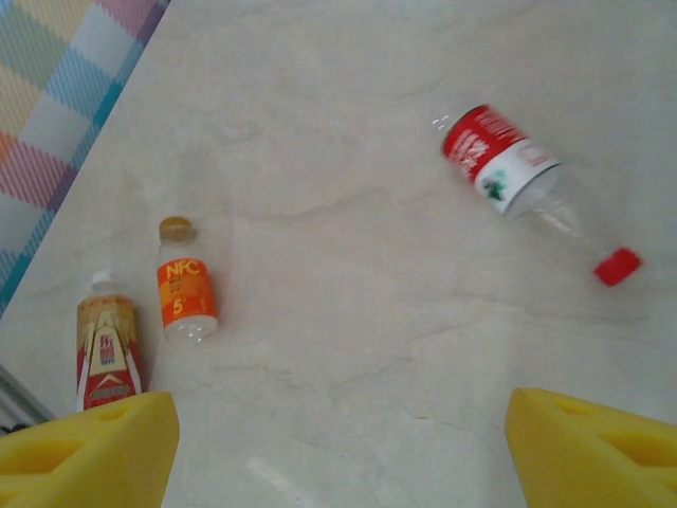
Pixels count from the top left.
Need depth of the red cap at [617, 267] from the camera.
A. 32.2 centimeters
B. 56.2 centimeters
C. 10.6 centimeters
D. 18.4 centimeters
A

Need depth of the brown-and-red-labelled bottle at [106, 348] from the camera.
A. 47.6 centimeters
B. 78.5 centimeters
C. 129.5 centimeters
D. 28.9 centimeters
A

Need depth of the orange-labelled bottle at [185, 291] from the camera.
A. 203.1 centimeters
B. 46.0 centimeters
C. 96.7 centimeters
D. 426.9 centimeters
B

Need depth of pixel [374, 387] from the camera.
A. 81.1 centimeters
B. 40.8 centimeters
B

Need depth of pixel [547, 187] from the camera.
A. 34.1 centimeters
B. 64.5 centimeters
A

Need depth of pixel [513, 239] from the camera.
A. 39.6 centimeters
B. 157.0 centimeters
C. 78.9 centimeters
A

